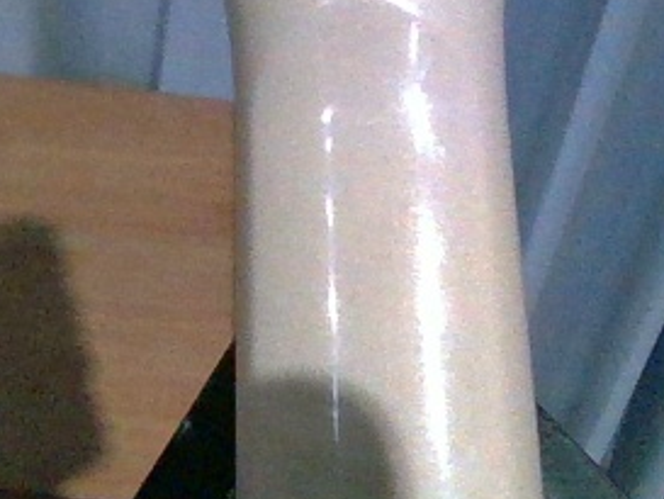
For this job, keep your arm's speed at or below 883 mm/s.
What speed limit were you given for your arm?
883 mm/s
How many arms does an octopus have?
An octopus has eight arms.
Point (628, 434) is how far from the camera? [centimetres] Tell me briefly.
The camera's distance to point (628, 434) comes out to 101.2 cm.
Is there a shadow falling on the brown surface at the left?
Yes, a dark shadow falls on the brown surface at the left.
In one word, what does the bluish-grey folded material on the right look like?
Curtain
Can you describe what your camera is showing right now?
A pale, glossy, roughly cylindrical object fills the middle of the view, with bright streaks of light reflecting off it. Behind it are a brown wood-grain surface on the left and bluish-grey folds that look like a curtain on the right. Something dark lies beneath the object, and there are shadows at the left and on the object's lower part.
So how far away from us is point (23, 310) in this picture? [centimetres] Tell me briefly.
Point (23, 310) appears at a camera distance of 53.4 cm.
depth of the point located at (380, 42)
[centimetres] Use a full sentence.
From the lens, the point located at (380, 42) is about 7.4 cm away.
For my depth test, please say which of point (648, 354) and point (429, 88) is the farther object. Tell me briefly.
For point (648, 354) versus point (429, 88), the deeper object is point (648, 354).
